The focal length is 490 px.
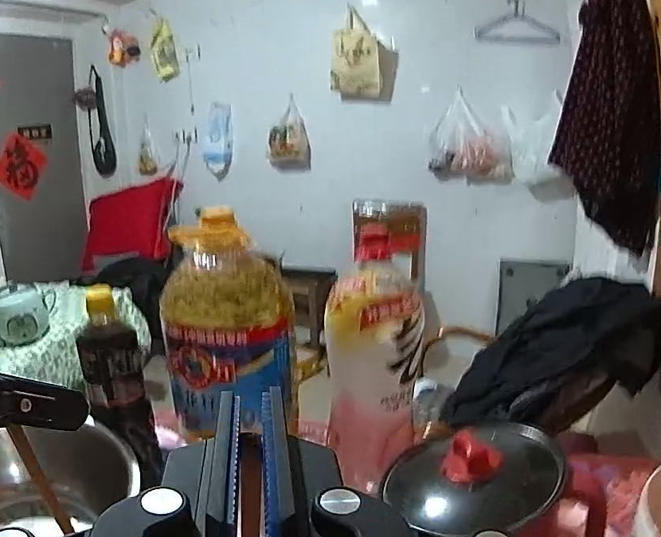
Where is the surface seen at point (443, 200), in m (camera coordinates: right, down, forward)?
(0.578, -0.341, 2.422)

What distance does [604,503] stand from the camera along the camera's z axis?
13.31 inches

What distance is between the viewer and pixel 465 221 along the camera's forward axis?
2.41 meters

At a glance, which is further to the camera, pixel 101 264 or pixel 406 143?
pixel 101 264

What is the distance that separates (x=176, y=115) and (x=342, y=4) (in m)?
1.20

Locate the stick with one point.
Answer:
(41, 477)

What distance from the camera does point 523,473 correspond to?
1.198ft

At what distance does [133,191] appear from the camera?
9.254 ft

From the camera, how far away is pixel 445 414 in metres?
1.11

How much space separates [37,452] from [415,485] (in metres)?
0.44

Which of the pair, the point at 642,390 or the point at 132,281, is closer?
the point at 642,390

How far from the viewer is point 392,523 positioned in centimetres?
7.5

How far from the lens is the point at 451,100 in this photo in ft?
7.45

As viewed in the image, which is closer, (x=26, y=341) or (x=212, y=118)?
(x=26, y=341)

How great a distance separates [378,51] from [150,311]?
1.71 metres

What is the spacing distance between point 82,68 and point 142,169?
33.79 inches

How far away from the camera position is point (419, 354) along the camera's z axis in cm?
50.9

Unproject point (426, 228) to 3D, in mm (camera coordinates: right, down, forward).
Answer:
(496, -206, 2488)
